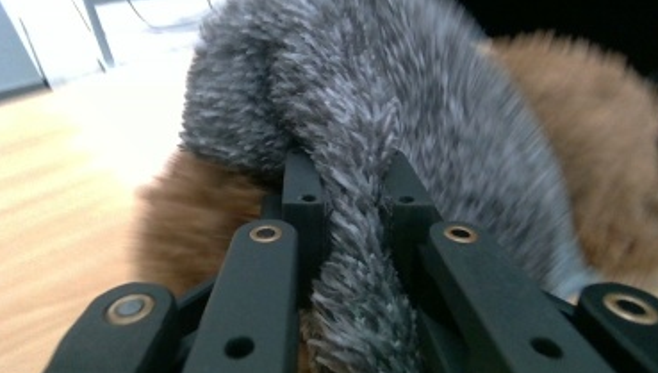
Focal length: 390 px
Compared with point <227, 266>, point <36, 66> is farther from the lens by 140.2cm.
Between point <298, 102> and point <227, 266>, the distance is 5.1cm.
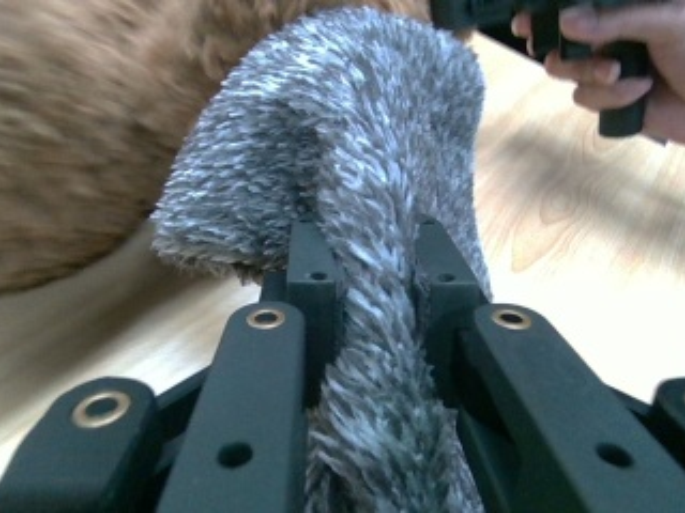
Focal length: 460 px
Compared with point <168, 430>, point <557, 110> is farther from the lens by 32.6cm.
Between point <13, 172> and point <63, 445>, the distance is 13.0cm.
